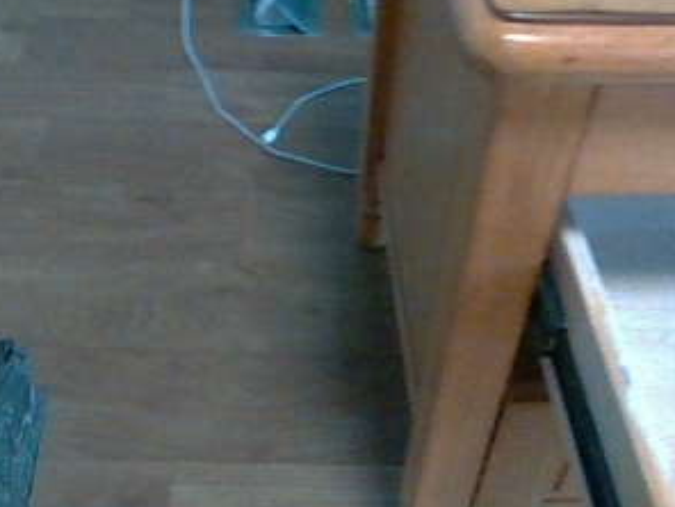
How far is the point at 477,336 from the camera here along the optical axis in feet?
1.529

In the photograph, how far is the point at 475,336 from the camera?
0.466 metres

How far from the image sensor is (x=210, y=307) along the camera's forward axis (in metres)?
0.910

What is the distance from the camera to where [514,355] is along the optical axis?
48.5 centimetres

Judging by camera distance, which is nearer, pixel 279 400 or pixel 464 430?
pixel 464 430

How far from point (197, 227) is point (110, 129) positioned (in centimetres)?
20.8

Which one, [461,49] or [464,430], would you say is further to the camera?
[464,430]

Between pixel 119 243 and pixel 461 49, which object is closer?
pixel 461 49

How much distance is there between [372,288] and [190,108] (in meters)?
0.371

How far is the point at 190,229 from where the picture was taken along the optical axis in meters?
0.987

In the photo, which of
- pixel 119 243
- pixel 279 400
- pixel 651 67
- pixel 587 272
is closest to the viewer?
pixel 651 67

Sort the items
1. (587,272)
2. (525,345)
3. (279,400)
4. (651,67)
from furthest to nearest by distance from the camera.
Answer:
(279,400), (525,345), (587,272), (651,67)

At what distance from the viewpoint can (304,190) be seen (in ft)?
3.403

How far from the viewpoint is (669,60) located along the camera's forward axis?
334mm

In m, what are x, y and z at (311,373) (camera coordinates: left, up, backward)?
(0.025, -0.111, -0.859)

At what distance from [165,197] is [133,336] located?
20.0 centimetres

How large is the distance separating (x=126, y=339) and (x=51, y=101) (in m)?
0.406

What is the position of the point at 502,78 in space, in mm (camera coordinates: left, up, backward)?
(-61, 65, -337)

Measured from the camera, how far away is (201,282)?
36.77 inches

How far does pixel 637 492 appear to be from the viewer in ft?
1.170

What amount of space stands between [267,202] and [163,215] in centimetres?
11.7

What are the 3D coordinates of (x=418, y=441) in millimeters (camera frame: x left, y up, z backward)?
(-51, -118, -584)

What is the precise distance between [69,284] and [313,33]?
547 millimetres
